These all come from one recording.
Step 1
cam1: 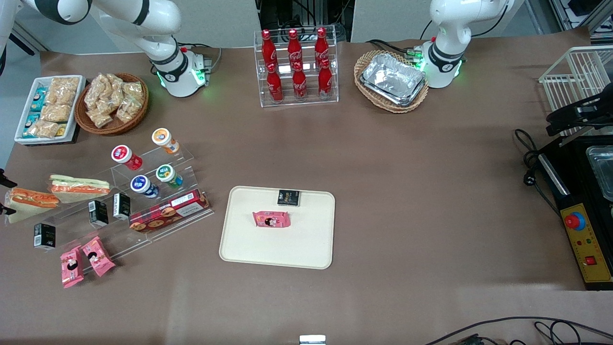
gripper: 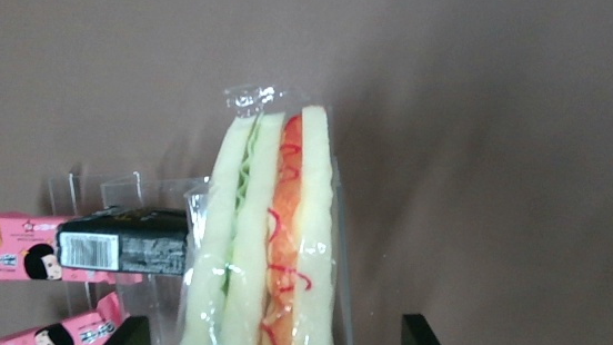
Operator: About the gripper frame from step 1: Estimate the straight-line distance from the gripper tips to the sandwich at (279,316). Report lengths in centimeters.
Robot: 1.5 centimeters
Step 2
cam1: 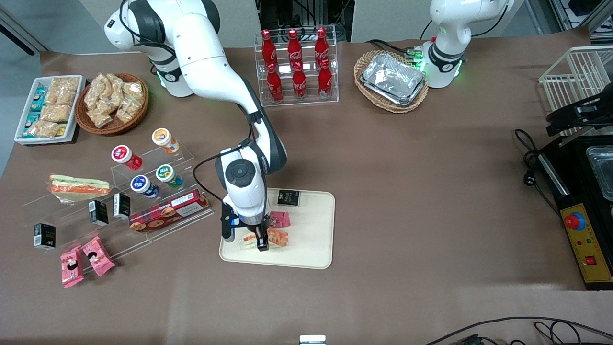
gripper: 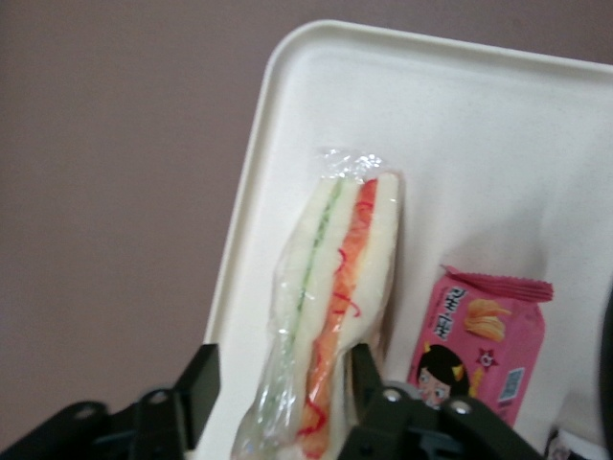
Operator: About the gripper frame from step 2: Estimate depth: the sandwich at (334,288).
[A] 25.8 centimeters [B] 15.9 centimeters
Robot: [B] 15.9 centimeters
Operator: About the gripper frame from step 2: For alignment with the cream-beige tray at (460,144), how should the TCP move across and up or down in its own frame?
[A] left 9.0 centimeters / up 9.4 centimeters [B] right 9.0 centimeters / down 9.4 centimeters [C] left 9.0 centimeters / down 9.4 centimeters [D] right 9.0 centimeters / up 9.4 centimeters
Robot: [D] right 9.0 centimeters / up 9.4 centimeters
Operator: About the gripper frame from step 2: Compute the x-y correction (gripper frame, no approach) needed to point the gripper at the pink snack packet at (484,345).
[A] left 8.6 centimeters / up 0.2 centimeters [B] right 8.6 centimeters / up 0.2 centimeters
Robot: [B] right 8.6 centimeters / up 0.2 centimeters
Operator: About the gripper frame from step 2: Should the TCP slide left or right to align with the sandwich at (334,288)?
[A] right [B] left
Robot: [A] right
